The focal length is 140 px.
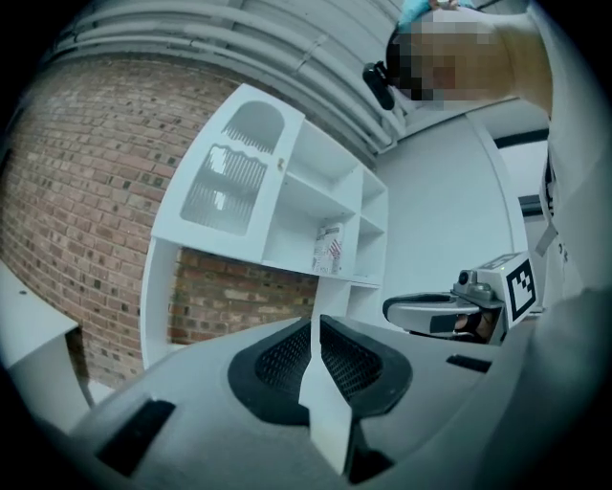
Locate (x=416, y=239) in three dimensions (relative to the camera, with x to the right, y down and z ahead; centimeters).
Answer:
(78.6, -4.4, 93.2)

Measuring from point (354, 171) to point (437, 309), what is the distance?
0.82m

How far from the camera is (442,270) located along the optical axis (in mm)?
745

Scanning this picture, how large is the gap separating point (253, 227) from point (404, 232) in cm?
110.2

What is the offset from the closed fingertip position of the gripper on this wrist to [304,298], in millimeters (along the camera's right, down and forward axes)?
(-41, 260, 727)

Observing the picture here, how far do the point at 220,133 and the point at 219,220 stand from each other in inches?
10.85

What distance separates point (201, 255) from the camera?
1.817 ft

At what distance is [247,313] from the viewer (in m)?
0.65

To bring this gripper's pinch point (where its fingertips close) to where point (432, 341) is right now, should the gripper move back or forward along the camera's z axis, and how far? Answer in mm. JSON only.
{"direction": "back", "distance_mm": 56}

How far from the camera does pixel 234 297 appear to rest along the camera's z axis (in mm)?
625

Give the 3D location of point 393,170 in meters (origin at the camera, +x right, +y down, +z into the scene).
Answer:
(0.805, -0.725, 1.197)

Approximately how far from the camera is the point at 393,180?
1183 millimetres

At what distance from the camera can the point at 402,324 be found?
129mm

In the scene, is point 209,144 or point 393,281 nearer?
point 209,144

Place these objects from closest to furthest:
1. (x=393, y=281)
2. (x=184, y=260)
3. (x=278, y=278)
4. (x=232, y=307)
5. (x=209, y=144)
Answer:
1. (x=209, y=144)
2. (x=184, y=260)
3. (x=232, y=307)
4. (x=278, y=278)
5. (x=393, y=281)

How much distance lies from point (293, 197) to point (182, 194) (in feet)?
1.43

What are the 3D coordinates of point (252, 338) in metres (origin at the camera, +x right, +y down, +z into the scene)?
(-0.033, 0.054, 0.073)

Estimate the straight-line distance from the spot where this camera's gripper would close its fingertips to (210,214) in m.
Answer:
0.37

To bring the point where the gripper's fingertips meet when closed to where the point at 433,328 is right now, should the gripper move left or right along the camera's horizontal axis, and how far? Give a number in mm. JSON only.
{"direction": "right", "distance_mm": 111}

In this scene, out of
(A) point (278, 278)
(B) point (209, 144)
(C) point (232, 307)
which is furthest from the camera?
(A) point (278, 278)

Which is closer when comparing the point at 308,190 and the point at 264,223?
the point at 264,223

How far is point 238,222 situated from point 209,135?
0.937 ft

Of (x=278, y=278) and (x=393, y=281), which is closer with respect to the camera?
(x=278, y=278)

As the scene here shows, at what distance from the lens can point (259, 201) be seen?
0.40 metres

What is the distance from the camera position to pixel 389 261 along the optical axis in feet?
3.51

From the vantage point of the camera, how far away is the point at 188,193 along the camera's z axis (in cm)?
29.6

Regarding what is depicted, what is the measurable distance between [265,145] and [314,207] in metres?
0.36
